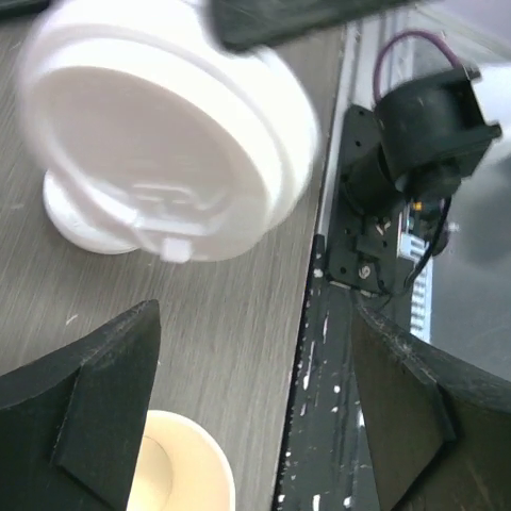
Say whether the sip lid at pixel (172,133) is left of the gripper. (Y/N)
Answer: Y
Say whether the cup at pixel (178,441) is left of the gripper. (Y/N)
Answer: Y
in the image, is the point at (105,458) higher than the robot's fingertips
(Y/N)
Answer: N
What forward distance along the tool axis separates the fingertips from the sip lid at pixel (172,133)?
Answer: About 1.5 centimetres
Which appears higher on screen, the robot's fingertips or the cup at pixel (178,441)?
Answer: The robot's fingertips
